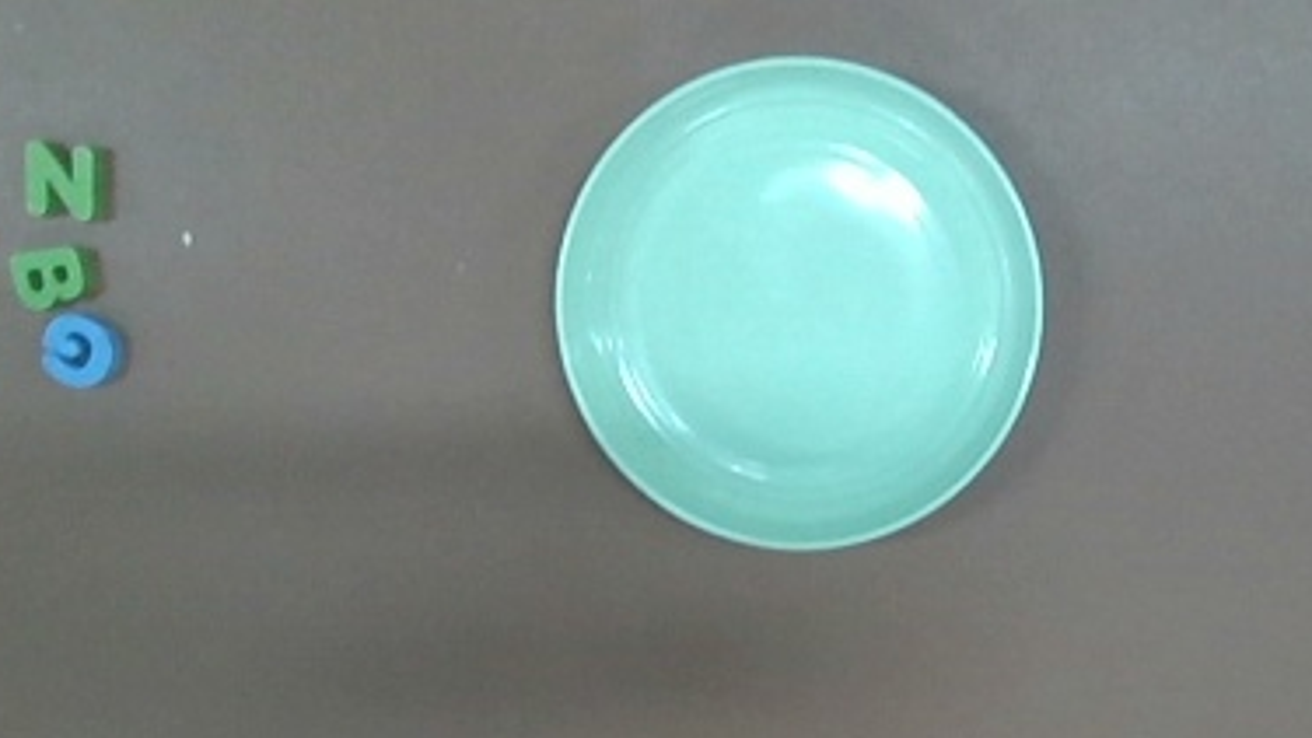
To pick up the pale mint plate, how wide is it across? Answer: 0.197 meters
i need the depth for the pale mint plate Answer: 0.568 meters
